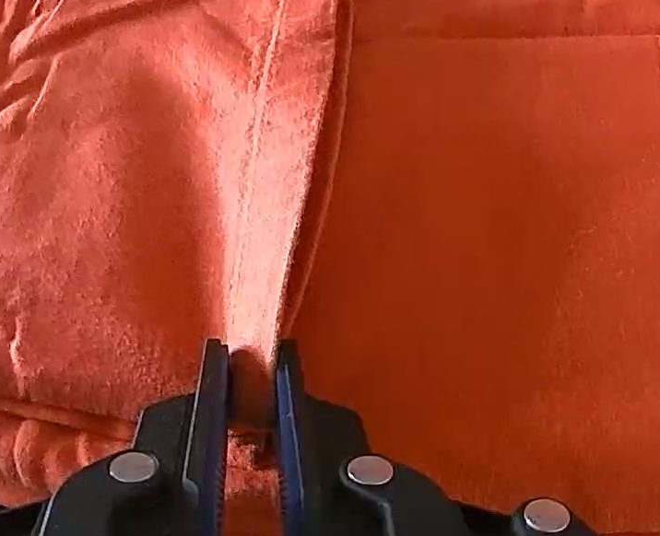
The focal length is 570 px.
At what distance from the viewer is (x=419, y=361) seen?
0.125 metres

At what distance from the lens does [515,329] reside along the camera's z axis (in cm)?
12.5

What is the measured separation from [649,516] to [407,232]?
0.090 m

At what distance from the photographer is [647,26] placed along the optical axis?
15.7cm

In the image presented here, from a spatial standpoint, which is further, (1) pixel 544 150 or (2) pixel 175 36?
(2) pixel 175 36

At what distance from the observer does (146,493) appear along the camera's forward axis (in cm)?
6.9

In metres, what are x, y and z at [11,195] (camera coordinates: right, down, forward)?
(-0.099, -0.022, 0.157)

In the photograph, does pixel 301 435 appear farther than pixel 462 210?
No

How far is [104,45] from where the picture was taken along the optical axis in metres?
0.183

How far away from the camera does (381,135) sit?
15.2 centimetres

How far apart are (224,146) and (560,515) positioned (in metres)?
0.125

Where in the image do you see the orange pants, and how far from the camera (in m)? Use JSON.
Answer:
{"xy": [522, 209], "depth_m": 0.138}

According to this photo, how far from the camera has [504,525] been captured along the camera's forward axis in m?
0.074

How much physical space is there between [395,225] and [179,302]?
5.6 centimetres

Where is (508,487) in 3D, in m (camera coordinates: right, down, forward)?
(0.039, 0.047, 0.111)

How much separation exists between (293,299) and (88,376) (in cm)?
5.3

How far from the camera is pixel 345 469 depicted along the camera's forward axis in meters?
0.079

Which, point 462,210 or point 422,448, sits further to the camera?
point 462,210
